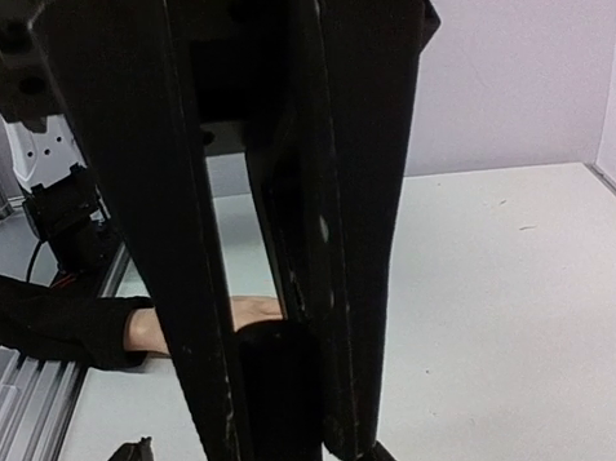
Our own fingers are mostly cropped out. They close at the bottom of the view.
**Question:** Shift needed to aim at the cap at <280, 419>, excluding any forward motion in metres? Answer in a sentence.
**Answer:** Slide 0.002 m right and 0.031 m up.

